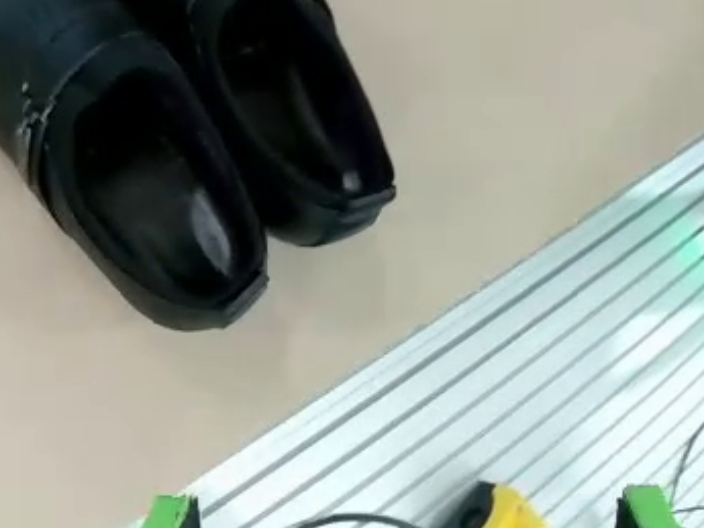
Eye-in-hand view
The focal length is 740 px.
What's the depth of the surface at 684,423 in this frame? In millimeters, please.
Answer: ~742 millimeters
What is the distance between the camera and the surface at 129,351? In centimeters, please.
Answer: ~37.3 centimeters
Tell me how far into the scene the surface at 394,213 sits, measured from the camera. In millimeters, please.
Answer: ~432 millimeters
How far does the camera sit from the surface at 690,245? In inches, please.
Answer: ~28.7 inches
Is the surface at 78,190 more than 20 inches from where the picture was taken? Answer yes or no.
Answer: no
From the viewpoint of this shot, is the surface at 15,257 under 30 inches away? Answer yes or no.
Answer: yes
